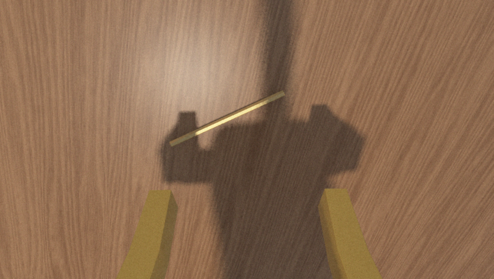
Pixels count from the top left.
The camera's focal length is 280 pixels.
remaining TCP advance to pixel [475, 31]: 4.1 inches
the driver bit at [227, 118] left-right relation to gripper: left
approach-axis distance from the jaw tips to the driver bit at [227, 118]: 2.6 inches
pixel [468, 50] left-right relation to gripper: right
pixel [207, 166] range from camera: 8.1 inches
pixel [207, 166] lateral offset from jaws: left by 1.1 inches
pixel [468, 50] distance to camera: 7.4 inches
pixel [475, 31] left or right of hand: right
